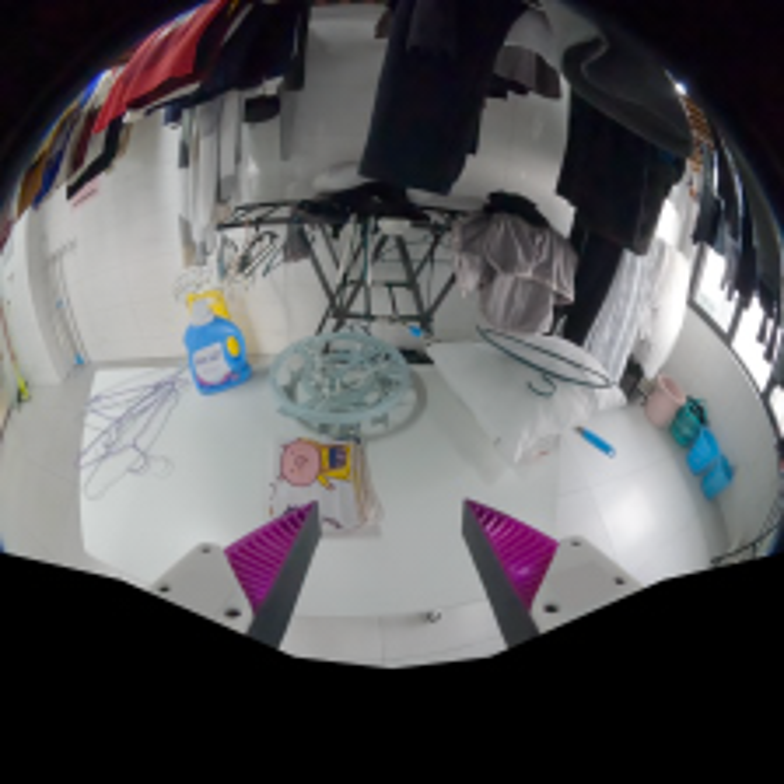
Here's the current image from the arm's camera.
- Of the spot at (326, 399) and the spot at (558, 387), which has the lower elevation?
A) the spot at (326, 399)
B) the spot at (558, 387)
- A)
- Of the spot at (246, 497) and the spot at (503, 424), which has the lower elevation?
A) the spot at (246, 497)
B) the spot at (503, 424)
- A)
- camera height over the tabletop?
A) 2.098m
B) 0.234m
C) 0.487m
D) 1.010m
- C)
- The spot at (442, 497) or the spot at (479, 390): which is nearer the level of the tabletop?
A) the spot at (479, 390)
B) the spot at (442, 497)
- B)
